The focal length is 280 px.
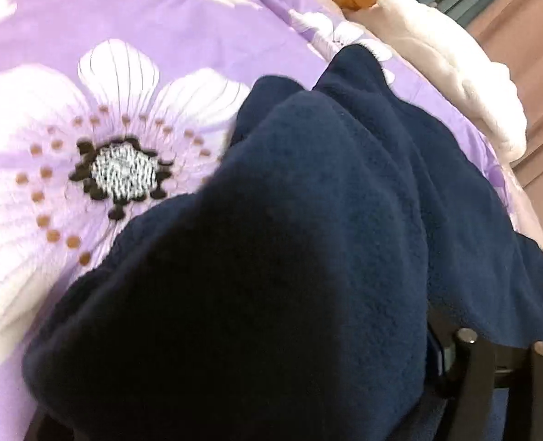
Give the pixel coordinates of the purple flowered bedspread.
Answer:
(57, 20)

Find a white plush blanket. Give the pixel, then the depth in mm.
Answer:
(456,67), 451 mm

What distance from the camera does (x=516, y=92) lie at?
0.472 metres

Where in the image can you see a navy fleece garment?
(332, 226)

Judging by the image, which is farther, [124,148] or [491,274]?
[491,274]

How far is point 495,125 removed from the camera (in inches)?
18.13

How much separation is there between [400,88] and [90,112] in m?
0.515

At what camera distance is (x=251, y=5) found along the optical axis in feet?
1.273

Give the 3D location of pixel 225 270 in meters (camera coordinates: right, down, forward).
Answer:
(-0.012, 0.012, 0.068)

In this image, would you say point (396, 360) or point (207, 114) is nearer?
point (396, 360)

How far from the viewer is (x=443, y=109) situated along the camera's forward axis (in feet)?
1.517

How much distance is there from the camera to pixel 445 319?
81mm

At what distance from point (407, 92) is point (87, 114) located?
528 millimetres

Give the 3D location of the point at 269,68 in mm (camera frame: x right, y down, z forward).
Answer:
(-6, -157, 263)

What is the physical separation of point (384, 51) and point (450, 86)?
0.175 meters

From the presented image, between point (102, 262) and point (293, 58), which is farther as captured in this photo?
point (293, 58)

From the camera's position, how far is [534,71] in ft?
2.495

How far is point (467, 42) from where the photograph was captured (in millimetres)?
448

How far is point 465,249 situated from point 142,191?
0.630 ft

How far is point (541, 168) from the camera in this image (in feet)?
3.370
